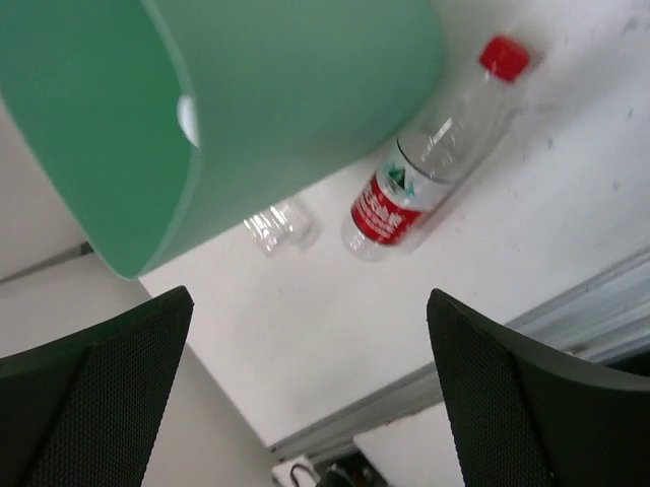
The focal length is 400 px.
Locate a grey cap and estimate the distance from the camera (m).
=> not in the image
Where along the depth axis is the surface at (144, 297), counting from the camera?
=> 1.062 m
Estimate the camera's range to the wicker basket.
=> no wicker basket visible
Give a pixel on the red-capped bottle, and its distance along the optical axis in m.
=> (432, 152), 0.325 m
